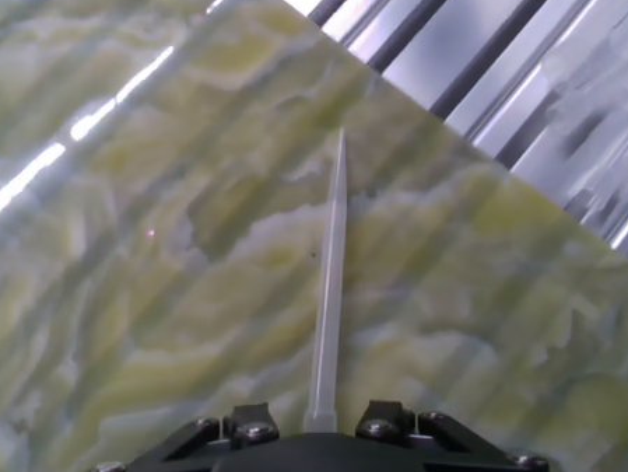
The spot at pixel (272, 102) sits 31.2 cm from the camera.
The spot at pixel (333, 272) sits 29.0 cm from the camera.
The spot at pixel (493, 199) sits 29.7 cm from the camera.
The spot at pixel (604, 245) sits 29.0 cm from the camera.
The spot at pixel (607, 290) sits 28.4 cm from the camera.
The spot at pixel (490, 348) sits 27.9 cm from the camera.
